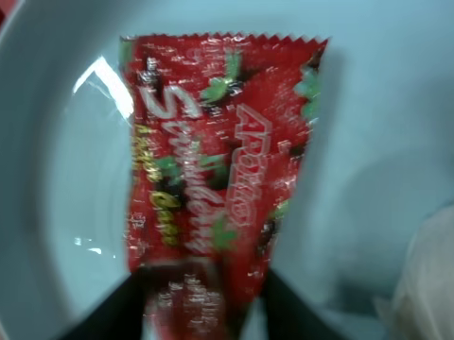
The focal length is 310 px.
[request] I need to line up with the plate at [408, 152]. How far sideways?
1: right: 2.2 inches
2: left: 2.2 inches
[reply] 1
[request] Give the depth of the plate relative to the camera.
1: 1.0 inches
2: 3.2 inches
3: 1.8 inches
[reply] 2
